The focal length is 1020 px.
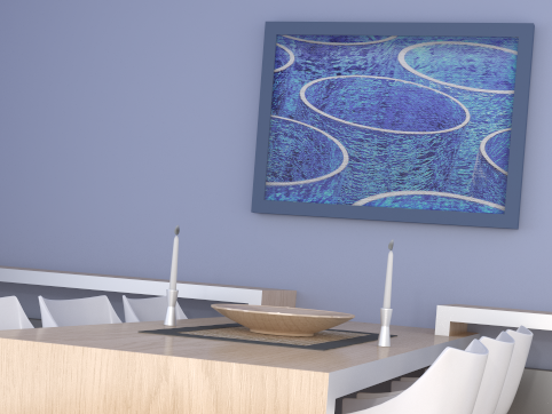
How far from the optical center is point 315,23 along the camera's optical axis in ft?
15.7

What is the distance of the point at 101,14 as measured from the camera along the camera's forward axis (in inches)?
207

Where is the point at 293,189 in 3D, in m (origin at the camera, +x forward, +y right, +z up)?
(4.77, 0.08, 0.08)

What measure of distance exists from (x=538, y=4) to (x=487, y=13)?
229 millimetres

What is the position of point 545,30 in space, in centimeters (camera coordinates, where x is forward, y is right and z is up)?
(450, 119, 78)

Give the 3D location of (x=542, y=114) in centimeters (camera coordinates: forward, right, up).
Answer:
(447, 118, 41)

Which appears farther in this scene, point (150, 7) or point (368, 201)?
point (150, 7)

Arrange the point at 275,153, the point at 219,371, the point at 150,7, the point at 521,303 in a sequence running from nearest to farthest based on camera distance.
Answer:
the point at 219,371, the point at 521,303, the point at 275,153, the point at 150,7

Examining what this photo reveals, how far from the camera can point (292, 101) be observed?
189 inches

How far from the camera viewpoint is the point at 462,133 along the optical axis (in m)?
4.52

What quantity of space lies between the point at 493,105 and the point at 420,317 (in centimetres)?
100

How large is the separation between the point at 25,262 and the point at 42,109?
0.79 meters

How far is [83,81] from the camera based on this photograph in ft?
17.3

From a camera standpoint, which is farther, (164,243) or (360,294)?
(164,243)

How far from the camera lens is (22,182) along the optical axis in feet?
17.6

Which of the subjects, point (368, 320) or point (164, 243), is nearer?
point (368, 320)

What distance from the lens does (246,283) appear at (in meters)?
4.89

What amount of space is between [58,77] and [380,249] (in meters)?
1.91

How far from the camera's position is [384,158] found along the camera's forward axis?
4637mm

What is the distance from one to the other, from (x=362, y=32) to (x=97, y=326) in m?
2.13

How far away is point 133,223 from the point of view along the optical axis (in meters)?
5.12

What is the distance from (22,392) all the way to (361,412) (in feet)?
2.80

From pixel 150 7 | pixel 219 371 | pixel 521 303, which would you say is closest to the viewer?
pixel 219 371
